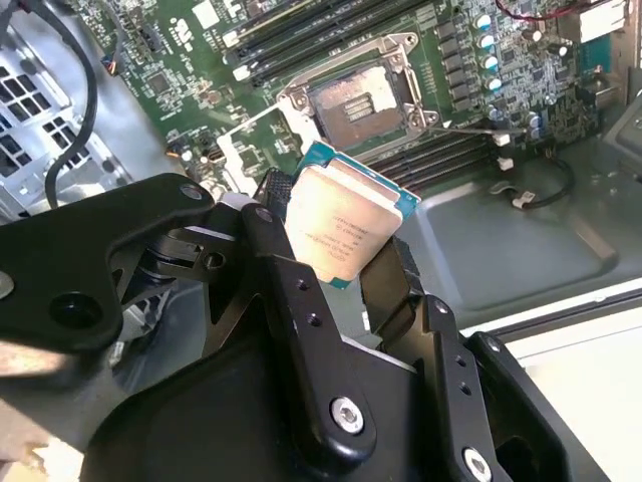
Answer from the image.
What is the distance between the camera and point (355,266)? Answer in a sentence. From the lens, point (355,266) is about 0.157m away.
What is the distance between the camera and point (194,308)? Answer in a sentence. From the lens, point (194,308) is about 0.348m away.
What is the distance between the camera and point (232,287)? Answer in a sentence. From the lens, point (232,287) is about 0.108m away.
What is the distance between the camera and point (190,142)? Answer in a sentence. From the lens, point (190,142) is about 0.300m away.
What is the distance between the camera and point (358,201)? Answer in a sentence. From the lens, point (358,201) is about 0.139m away.
